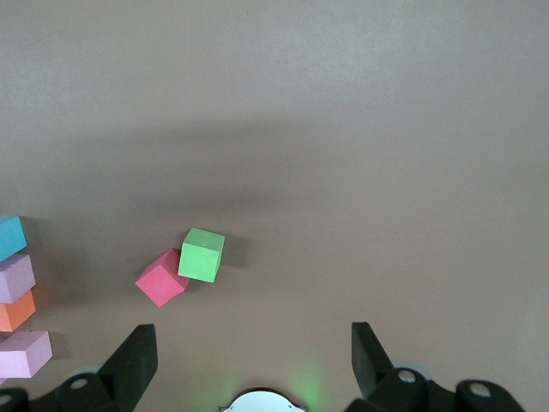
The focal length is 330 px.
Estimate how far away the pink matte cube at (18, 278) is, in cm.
56.5
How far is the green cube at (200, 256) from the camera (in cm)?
54.3
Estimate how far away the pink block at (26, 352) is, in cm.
58.8
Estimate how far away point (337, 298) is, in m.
0.61
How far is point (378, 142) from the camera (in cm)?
51.8
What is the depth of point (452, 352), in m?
0.65
